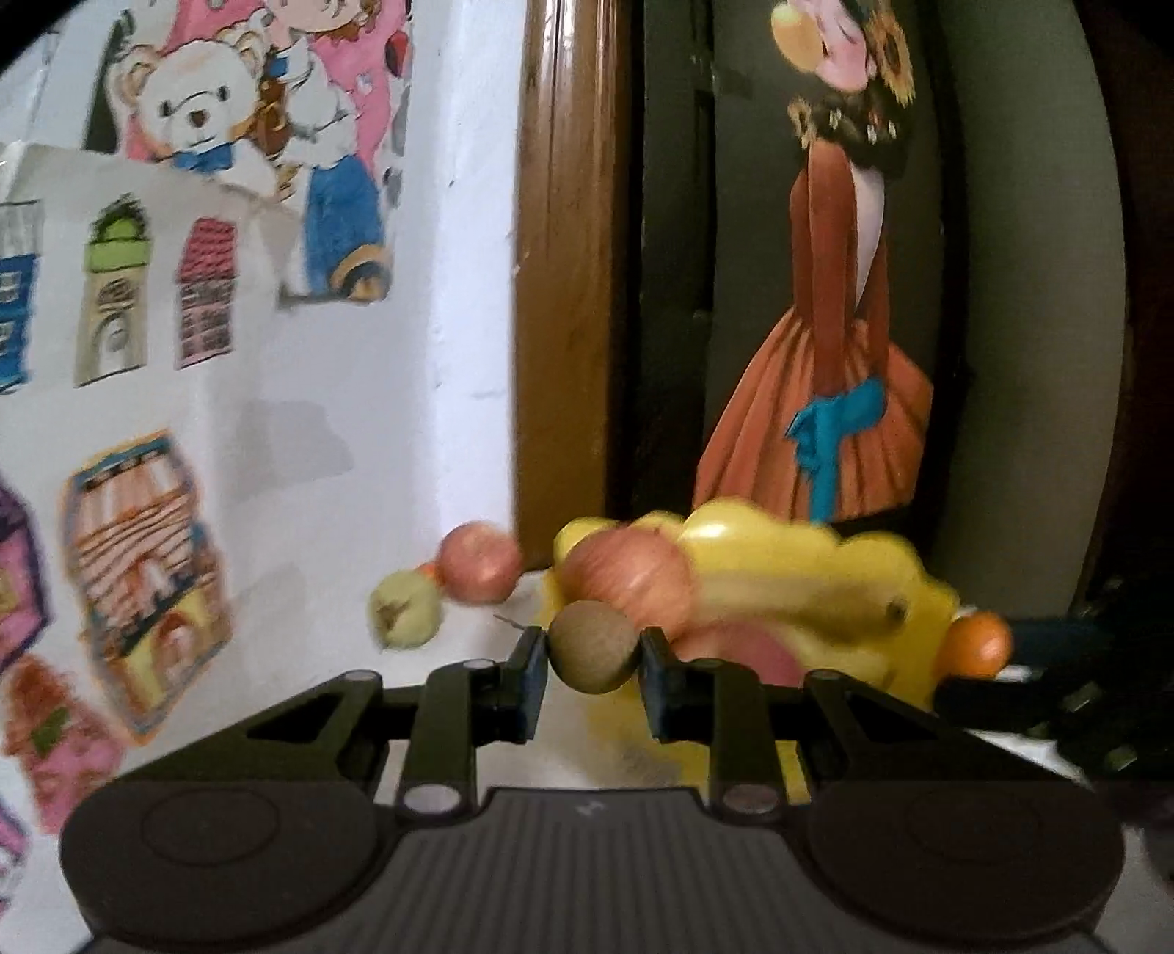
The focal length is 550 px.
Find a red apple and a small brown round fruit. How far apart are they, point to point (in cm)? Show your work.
Red apple: at (478, 562), depth ≈ 40.2 cm
Small brown round fruit: at (592, 646), depth ≈ 14.3 cm
Difference across the image ≈ 8.4 cm
Depth difference = 40.2 - 14.3 = 25.9 cm
Total distance = sqrt(difference across the image^2 + depth difference^2) = sqrt(8.4^2 + 25.9^2) = 27.2 cm
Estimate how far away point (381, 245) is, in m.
0.315
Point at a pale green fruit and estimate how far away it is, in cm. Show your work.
Location: (404, 608)
Opposite edges: (400, 570), (416, 648)
Span in the image = sqrt((416 - 400)^2 + (648 - 570)^2) = 80 px
True span ≈ 5.4 cm
Distance from the camera = focal length * true span / span in the image = 550 * 5.4 / 80 = 37.1 cm
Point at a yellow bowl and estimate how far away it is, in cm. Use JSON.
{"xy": [926, 588], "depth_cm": 25.3}
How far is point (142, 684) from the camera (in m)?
0.142
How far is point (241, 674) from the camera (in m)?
0.206
